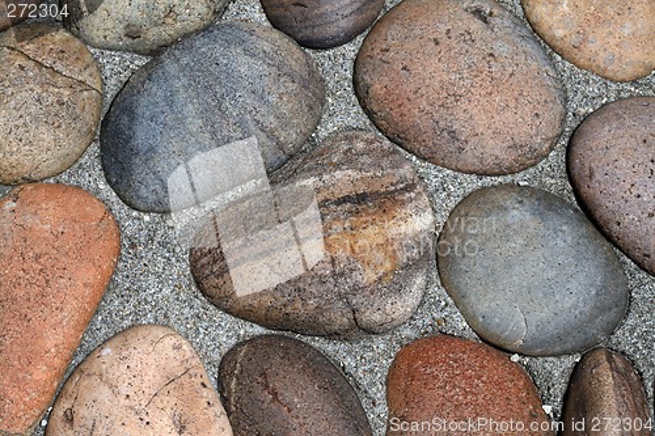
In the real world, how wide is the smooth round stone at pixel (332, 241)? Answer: 11.8 cm.
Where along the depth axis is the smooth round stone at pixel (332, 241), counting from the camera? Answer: 60.2 cm.
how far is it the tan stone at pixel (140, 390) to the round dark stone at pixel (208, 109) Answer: 14.0 cm.
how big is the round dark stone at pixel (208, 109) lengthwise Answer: 11.2 cm.
